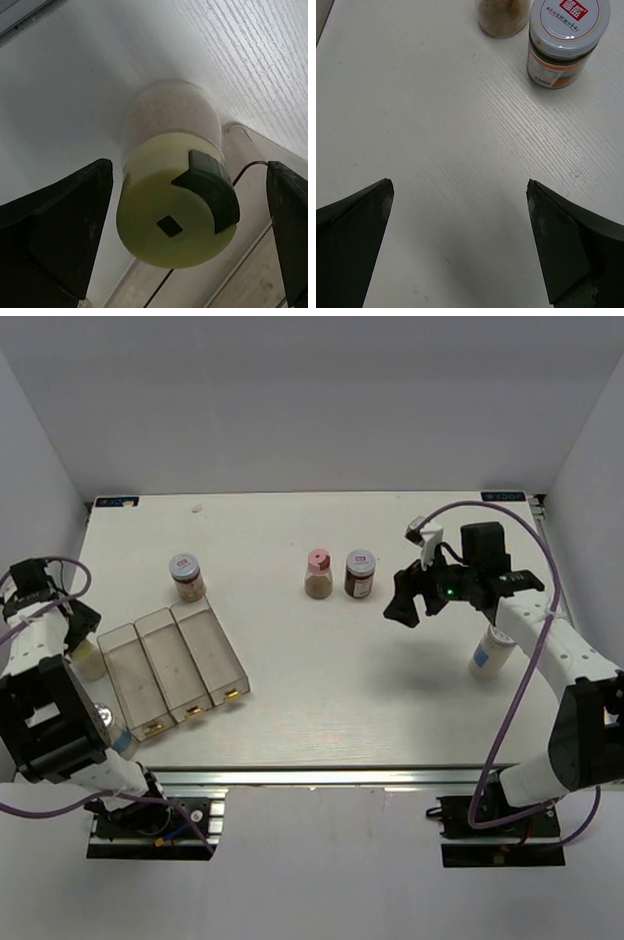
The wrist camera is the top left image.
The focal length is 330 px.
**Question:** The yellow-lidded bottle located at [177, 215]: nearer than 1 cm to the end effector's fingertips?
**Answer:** No

